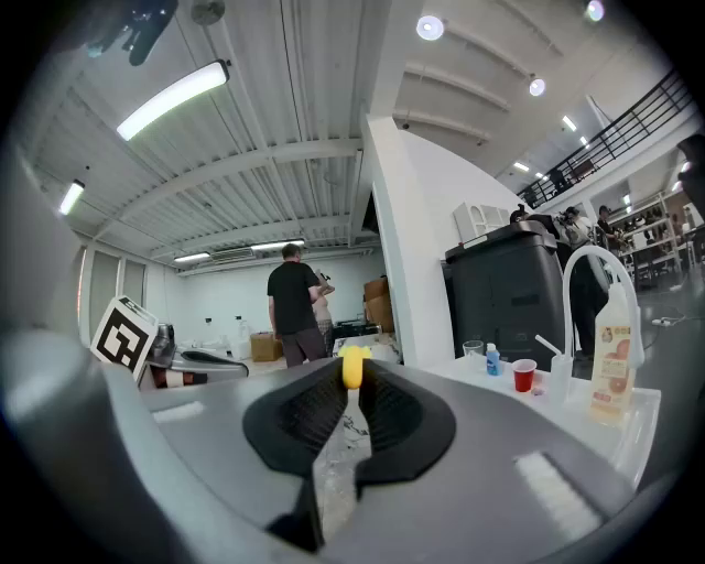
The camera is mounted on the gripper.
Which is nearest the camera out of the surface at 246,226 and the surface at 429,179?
The surface at 429,179
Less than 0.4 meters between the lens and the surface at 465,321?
No
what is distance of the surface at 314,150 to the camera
Approximately 1.47 meters
